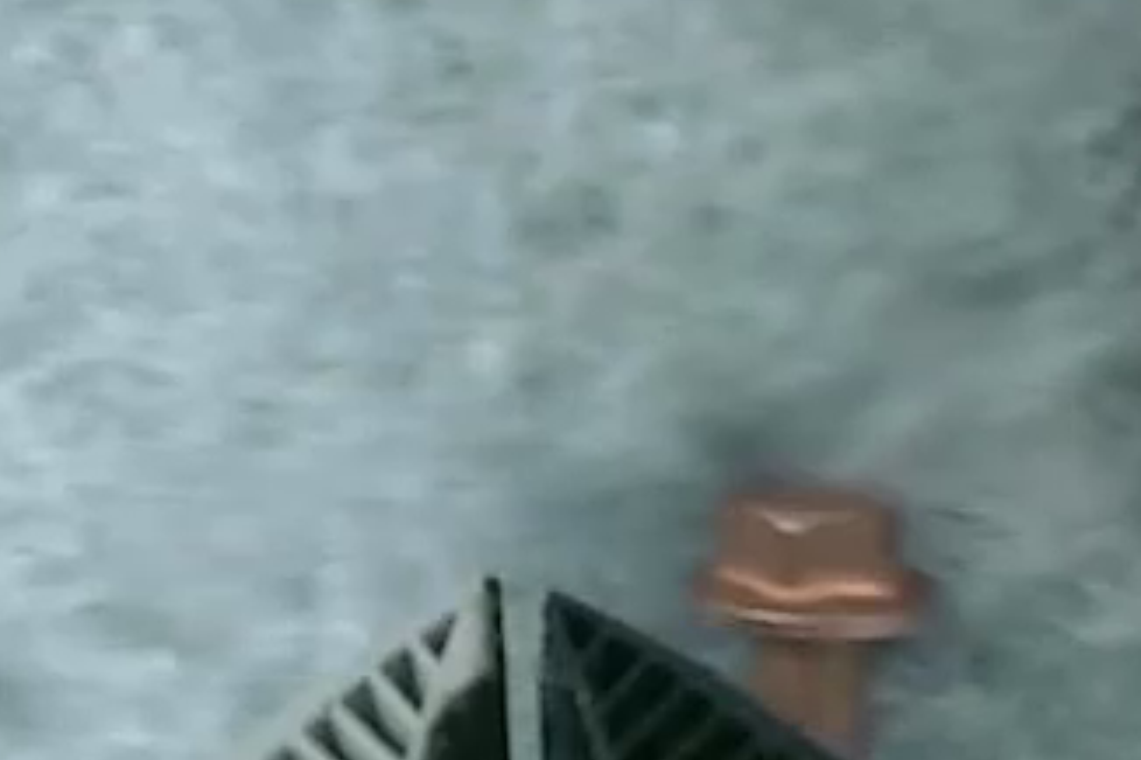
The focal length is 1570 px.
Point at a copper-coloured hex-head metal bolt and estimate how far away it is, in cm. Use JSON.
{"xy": [806, 572], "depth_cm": 12.7}
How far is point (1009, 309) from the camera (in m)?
0.134
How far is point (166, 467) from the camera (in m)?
0.127
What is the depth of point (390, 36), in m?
0.126
